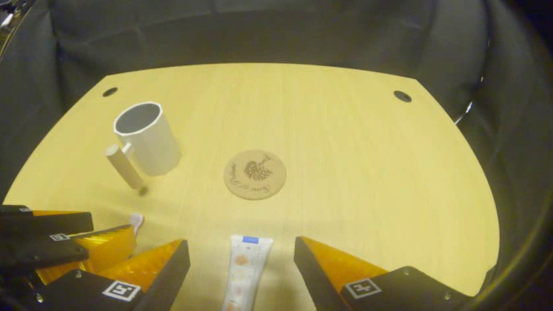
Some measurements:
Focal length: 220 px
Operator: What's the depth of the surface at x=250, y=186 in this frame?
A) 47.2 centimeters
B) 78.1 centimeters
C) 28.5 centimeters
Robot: C
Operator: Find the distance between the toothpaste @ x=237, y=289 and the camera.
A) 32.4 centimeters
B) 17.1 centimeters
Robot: B
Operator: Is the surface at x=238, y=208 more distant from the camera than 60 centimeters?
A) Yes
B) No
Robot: B
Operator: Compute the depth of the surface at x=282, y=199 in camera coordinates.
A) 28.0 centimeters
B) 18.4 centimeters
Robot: A
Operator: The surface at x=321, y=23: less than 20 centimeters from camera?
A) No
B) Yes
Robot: A
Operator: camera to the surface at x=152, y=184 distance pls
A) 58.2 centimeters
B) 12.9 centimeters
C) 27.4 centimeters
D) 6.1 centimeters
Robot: C
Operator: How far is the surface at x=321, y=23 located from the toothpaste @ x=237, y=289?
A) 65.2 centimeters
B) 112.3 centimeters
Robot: A
